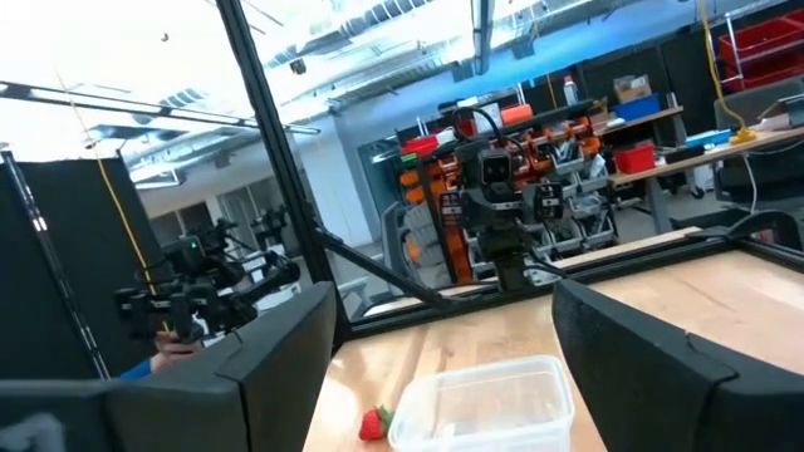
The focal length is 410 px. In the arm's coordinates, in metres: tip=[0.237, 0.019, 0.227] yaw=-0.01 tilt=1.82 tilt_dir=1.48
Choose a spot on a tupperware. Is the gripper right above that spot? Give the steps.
Tupperware: at (484, 402)
Going straight down, the gripper lands: below the image
Offset right in the image: about 0.010 m
Offset up in the image: about 0.335 m
Image right, in the arm's axes = (cos(yaw), sin(yaw)) = (cos(-0.01), sin(-0.01)) = (1.000, -0.010)
Image up, in the arm's axes = (-sin(yaw), cos(yaw)) = (0.010, 1.000)
Move = offset right * image right + offset up * image up = 0.010 * (1.000, -0.010) + 0.335 * (0.010, 1.000) = (0.013, 0.335) m
New position = tip + move = (0.237, 0.019) + (0.013, 0.335) = (0.250, 0.354) m
Distance to move = sqrt(0.013^2 + 0.335^2) = 0.335 m
Lined up (within 0.02 m)? 0.335 >= 0.02, so no
